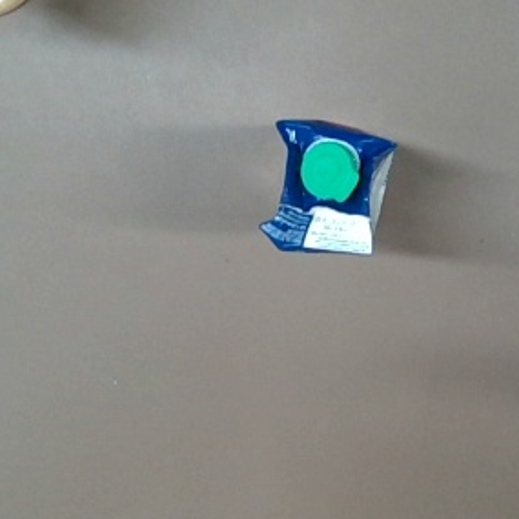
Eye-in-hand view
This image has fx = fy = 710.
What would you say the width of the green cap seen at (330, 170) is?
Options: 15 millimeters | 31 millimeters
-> 31 millimeters
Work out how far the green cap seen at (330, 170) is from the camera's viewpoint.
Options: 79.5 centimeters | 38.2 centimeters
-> 38.2 centimeters
